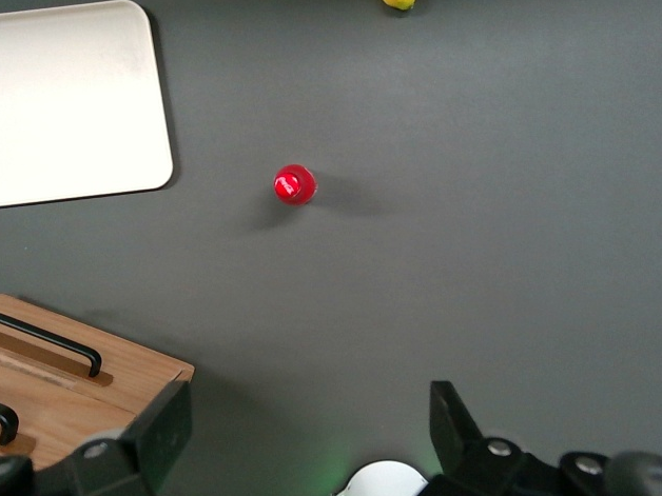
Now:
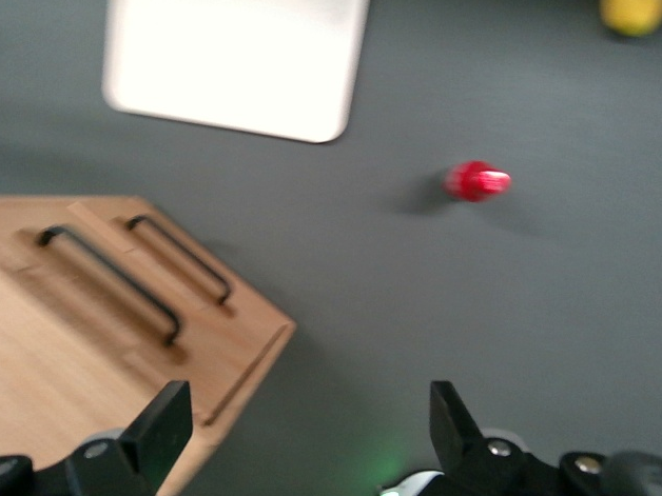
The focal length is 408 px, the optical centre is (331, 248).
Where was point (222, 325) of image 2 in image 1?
[93, 396]
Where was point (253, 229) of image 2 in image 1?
[124, 288]
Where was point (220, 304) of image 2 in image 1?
[93, 375]
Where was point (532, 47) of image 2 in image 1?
[323, 43]
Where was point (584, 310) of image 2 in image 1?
[455, 268]
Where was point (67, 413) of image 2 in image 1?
out of view
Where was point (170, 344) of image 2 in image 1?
[9, 441]
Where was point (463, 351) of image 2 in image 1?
[360, 342]
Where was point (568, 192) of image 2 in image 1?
[402, 164]
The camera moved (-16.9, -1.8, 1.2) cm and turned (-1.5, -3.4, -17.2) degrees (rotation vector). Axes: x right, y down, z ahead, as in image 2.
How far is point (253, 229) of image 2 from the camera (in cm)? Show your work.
Match in image 1: (124, 288)
Lens distortion: small
Corrected for the turn = (124, 288) rotated by (1.5, 3.4, 17.2) degrees = (152, 219)
Shift in x = 152 - 253 = -101 px
Pixels from centre = 152 - 331 = -179 px
Depth = (focal length × move right - pixels from centre × move ahead) / shift = (408 × (-16.9) - (-179) × 1.2) / (-101) = (-6895.2 - (-214.8)) / (-101) = -6680.4 / (-101) = 66.1 cm
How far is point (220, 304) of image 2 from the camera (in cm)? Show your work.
Match in image 1: (93, 375)
Lens distortion: small
Corrected for the turn = (93, 375) rotated by (1.5, 3.4, 17.2) degrees = (101, 290)
Shift in x = 101 - 220 = -119 px
Pixels from centre = 101 - 331 = -230 px
Depth = (focal length × move right - pixels from centre × move ahead) / shift = (408 × (-16.9) - (-230) × 1.2) / (-119) = (-6895.2 - (-276)) / (-119) = -6619.2 / (-119) = 55.6 cm
